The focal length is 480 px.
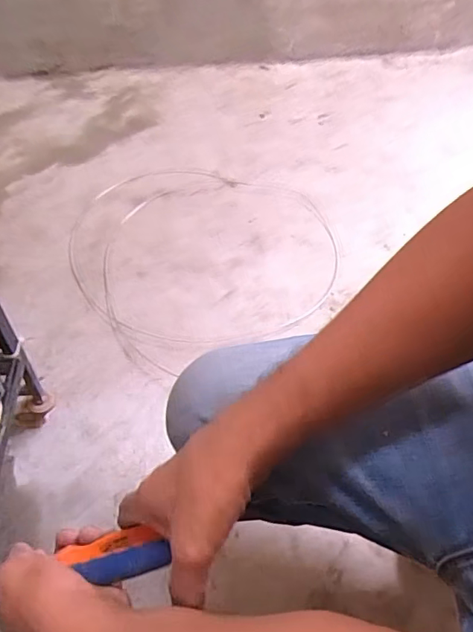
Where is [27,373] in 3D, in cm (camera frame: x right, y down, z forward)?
(-25.7, 7.1, 58.4)

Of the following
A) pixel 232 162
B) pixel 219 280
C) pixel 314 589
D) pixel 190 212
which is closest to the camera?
pixel 314 589

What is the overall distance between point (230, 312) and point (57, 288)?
0.309 meters

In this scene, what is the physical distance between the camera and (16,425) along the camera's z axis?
25.73 inches

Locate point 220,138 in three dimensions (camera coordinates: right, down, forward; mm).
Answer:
(-38, -423, 1134)

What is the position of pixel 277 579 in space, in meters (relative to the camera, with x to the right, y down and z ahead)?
(0.049, 0.309, 0.561)

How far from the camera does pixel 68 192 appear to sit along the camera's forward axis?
99.0 cm

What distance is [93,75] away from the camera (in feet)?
4.291

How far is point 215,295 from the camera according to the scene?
0.841 metres

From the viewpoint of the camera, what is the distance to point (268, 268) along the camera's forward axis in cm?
89.9

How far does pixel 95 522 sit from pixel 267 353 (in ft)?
1.169

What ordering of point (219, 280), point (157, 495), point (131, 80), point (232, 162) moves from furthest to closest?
point (131, 80) > point (232, 162) > point (219, 280) > point (157, 495)

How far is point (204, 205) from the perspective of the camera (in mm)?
998

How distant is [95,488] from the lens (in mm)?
624

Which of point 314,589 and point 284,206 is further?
point 284,206

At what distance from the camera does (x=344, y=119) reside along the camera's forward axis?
1.265 meters

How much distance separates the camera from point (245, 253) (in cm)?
91.6

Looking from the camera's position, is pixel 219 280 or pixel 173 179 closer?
pixel 219 280

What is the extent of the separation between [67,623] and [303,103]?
1.326m

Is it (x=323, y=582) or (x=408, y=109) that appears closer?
(x=323, y=582)

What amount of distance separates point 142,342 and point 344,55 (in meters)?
1.237

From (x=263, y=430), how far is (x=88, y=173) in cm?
90.0

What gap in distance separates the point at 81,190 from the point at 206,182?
26.1cm
